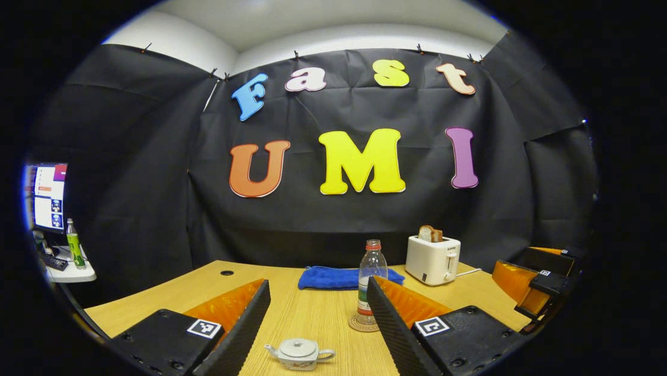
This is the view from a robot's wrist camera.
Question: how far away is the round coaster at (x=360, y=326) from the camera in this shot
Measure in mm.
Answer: ~305 mm

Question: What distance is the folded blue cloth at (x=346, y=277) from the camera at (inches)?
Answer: ~21.8 in

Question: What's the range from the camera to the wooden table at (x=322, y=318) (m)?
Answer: ~0.343 m

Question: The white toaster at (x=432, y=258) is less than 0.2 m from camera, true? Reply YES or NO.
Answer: NO

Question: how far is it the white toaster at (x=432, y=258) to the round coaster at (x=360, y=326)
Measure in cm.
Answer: ~30.8 cm

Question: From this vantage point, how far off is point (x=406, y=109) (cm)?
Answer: ~79.4 cm

